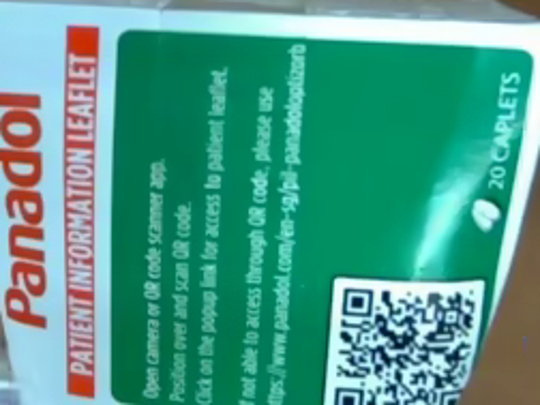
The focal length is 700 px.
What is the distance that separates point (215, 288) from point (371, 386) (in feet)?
0.054

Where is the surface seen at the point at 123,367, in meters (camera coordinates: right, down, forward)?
(-0.014, 0.015, 0.065)

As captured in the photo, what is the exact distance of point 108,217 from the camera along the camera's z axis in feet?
0.198

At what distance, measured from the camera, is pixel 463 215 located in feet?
0.192

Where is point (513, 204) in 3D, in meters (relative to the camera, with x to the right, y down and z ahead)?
(0.020, 0.000, 0.059)

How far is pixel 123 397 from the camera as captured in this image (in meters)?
0.066

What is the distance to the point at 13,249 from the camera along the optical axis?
6.3 centimetres

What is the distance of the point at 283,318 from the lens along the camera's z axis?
0.062 meters

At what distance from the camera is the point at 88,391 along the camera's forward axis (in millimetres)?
66

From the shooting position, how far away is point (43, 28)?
0.182 ft

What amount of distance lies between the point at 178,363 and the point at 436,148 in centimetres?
3.0

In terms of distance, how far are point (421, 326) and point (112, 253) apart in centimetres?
2.8

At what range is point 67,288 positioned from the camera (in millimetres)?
63

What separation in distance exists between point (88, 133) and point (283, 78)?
1.7 cm

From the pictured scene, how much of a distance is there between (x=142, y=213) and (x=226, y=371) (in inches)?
0.64

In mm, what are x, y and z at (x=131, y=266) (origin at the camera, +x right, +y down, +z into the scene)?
(-12, 6, 62)

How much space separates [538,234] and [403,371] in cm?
24.2

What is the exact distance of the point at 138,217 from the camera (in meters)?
0.060
